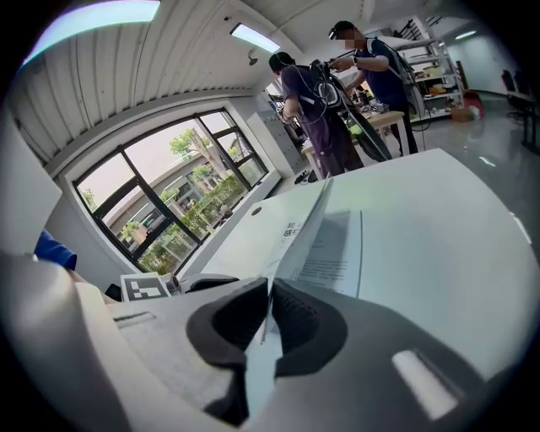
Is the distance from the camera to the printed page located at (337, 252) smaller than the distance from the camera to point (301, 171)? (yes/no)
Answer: Yes
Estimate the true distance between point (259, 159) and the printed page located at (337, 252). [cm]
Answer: distance from point (259, 159) to the printed page located at (337, 252) is roughly 355.5 cm
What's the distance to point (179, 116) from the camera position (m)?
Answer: In this image, the depth of point (179, 116) is roughly 1.809 m.
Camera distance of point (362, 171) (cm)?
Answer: The estimated depth of point (362, 171) from the camera is 32.5 cm.
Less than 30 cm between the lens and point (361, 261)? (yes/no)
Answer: Yes
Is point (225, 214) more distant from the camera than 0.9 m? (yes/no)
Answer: Yes
